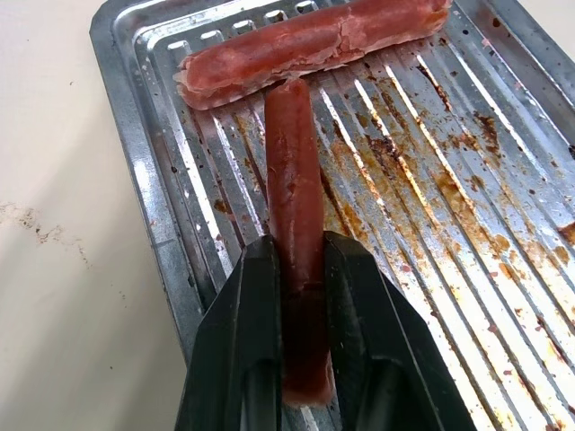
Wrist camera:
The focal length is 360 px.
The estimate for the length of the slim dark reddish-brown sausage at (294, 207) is 4 in.
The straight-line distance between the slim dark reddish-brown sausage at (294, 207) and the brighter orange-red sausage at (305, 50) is 2 in.
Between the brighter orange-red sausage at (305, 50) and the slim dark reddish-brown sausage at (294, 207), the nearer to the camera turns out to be the slim dark reddish-brown sausage.
